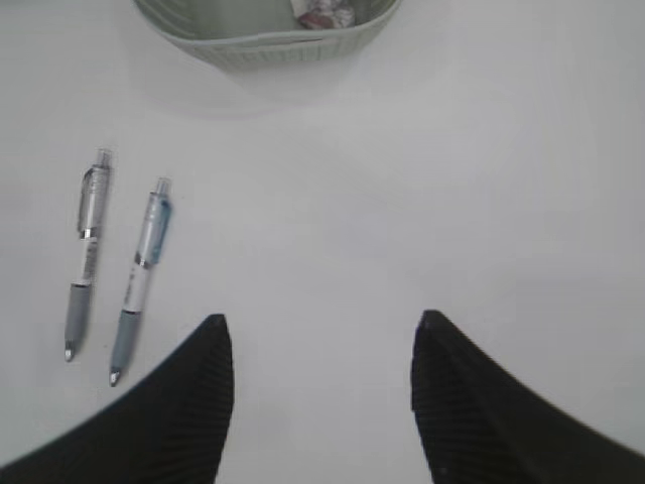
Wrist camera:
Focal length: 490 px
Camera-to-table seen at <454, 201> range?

About 35.0cm

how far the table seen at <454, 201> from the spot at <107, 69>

About 26.0cm

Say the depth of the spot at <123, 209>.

About 35.1cm

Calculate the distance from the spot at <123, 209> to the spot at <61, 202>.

About 4.3cm

